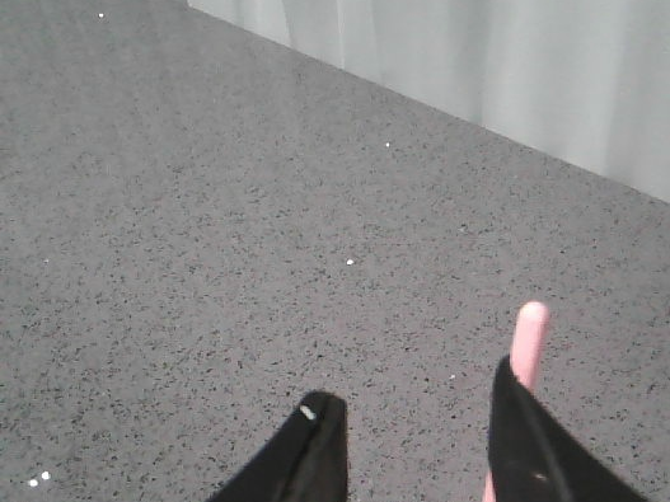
- Straight-line distance, gripper fingertips to the pale pink chopstick, in centimetres?
- 7.2 cm
